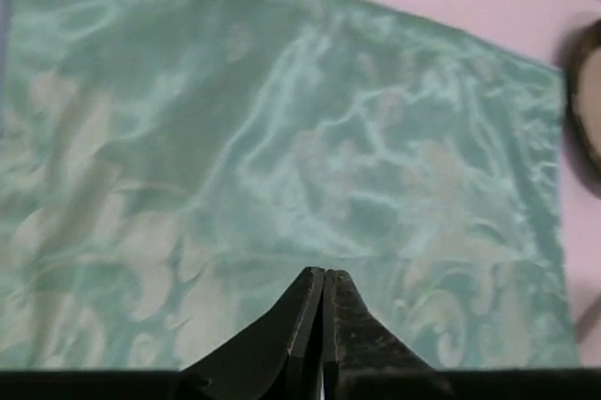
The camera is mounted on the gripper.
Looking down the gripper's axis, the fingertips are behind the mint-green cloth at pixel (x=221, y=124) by 8.5 in.
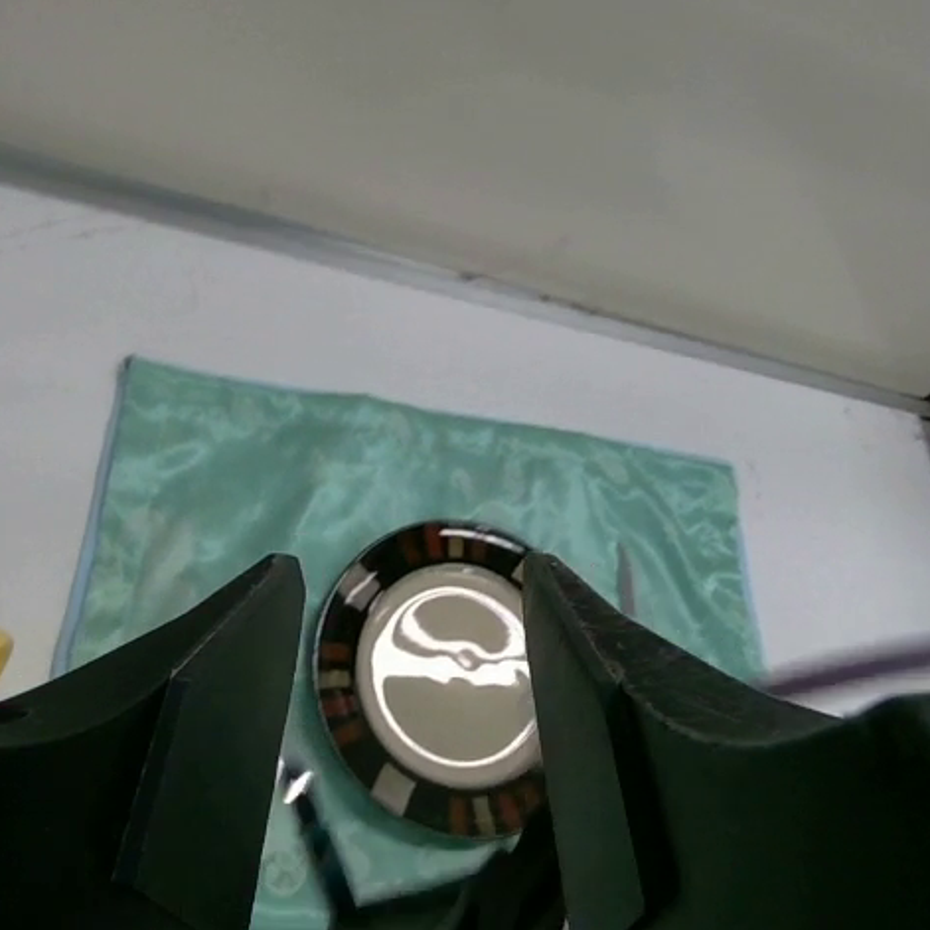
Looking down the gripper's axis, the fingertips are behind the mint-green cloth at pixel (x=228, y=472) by 11.0 in.
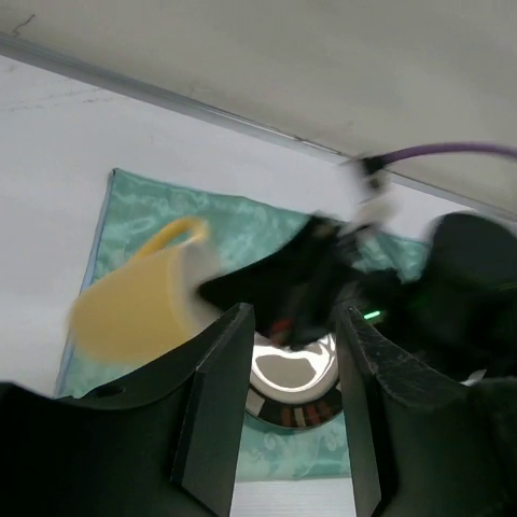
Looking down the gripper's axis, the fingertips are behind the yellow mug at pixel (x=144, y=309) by 3.0 in.
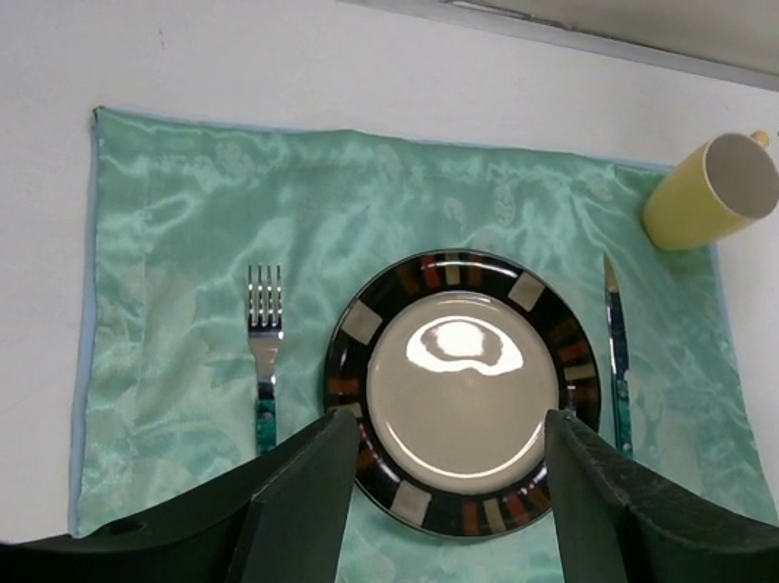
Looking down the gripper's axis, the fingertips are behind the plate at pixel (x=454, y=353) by 8.2 in.
